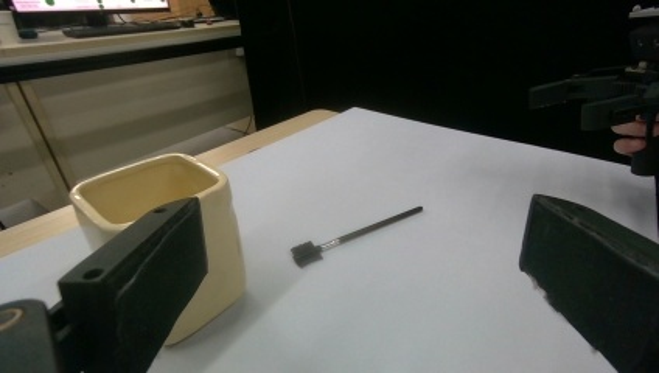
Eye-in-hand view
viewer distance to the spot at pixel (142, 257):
0.06 metres
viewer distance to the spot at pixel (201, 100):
1.65 metres
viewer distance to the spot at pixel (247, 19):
1.30 metres
